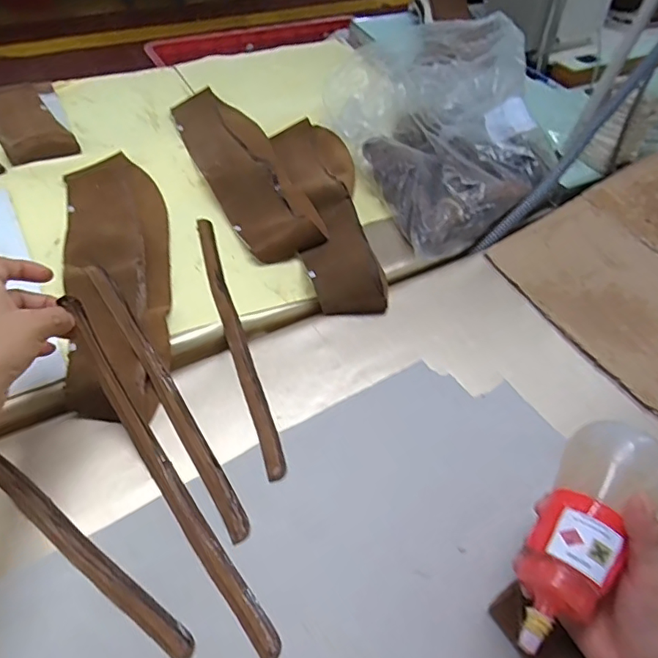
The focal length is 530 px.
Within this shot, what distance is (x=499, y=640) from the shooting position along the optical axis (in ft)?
1.277

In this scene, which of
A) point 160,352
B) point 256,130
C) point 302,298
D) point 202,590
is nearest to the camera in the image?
point 202,590

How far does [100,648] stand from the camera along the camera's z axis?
14.00 inches

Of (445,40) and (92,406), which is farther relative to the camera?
(445,40)

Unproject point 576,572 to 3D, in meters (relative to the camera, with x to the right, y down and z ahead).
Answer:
(0.149, 0.147, 0.327)

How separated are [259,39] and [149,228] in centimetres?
97.7

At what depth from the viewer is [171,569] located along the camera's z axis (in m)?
0.389

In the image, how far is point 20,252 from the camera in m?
0.543

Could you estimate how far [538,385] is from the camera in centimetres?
53.6

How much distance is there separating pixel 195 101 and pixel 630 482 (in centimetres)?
69.8

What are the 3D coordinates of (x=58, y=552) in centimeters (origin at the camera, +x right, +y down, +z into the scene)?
(-20.3, 16.7, 38.7)

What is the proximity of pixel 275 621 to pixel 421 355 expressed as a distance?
278 millimetres

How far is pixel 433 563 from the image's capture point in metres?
0.418

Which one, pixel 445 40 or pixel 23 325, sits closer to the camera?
pixel 23 325

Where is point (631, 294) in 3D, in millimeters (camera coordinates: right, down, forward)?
(337, -39, 601)

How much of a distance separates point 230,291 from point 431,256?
0.231 meters

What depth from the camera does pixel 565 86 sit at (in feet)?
2.902

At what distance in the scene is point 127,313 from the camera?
1.647ft

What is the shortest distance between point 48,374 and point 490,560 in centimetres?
40.1

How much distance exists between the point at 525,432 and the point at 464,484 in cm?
8.3

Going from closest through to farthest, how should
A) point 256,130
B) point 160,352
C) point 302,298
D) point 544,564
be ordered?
point 544,564, point 160,352, point 302,298, point 256,130

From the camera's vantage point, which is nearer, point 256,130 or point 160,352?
point 160,352

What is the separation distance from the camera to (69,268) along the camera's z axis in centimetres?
52.3
